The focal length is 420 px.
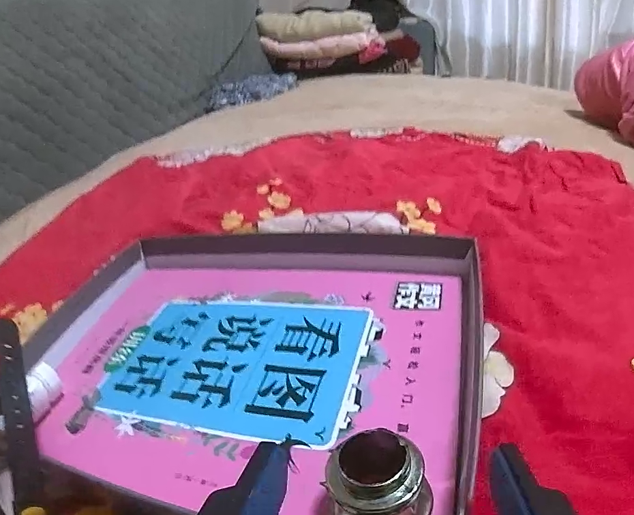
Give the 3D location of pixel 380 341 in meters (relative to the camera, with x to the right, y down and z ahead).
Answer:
(0.038, 0.050, 0.246)

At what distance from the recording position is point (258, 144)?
0.702m

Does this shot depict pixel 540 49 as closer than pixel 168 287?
No

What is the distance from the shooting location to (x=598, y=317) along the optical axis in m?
0.241

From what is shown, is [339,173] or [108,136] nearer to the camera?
[339,173]

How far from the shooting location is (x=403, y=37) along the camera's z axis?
221.9cm

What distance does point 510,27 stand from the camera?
219.3 cm

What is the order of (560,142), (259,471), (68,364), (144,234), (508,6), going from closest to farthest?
(259,471)
(68,364)
(144,234)
(560,142)
(508,6)

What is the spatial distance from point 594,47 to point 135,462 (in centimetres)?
297.6

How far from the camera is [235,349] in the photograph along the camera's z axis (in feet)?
0.851

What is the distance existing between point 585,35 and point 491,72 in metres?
0.692

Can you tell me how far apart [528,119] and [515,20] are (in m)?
1.946

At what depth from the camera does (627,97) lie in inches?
25.47

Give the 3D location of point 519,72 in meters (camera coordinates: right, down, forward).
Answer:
(1.203, -1.252, 2.295)

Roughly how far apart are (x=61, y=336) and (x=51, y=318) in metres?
0.016

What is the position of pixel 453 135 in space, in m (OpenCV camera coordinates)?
(0.210, -0.206, 0.641)

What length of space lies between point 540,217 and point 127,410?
386mm

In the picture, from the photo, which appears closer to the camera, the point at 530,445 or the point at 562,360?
the point at 530,445

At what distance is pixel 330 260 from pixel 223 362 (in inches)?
4.76

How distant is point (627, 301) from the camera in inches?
9.87

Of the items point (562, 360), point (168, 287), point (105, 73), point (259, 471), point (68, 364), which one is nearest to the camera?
point (259, 471)

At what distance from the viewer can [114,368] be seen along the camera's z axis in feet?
0.859

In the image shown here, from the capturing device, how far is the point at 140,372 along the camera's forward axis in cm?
25.4
